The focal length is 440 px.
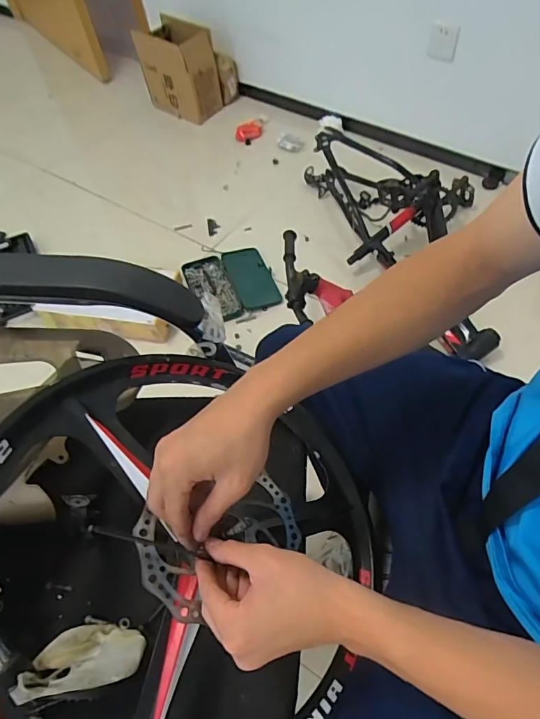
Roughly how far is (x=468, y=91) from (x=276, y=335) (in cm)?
141.5

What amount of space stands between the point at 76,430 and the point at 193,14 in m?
2.004

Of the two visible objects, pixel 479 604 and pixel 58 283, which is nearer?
pixel 479 604

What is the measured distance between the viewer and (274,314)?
1.297 metres

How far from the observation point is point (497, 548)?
36.6cm

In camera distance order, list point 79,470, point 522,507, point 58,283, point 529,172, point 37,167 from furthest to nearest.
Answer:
1. point 37,167
2. point 79,470
3. point 58,283
4. point 522,507
5. point 529,172

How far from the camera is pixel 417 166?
1.651 metres

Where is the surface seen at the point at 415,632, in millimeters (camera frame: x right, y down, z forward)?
(96, 180, 258)

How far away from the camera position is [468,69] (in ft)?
4.902

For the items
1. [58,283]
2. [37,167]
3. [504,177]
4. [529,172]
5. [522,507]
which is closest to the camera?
[529,172]

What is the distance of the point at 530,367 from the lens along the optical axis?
3.587 ft

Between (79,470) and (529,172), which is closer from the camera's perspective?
(529,172)

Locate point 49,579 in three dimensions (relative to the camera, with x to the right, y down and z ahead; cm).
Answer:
(-24.0, 24.2, 46.9)

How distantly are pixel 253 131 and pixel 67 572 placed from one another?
1733mm

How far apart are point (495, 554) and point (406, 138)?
167.3 cm

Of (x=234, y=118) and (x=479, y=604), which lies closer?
(x=479, y=604)

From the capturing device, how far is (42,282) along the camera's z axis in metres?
0.449

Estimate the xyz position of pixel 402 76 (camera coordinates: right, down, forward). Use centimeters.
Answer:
(45.0, -91.9, 158.0)

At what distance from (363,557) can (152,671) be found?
0.825 ft

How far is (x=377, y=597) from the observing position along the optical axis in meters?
0.287

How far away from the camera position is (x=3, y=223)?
63.98 inches

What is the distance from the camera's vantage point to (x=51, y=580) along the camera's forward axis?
1.537ft

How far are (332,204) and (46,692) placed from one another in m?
1.528
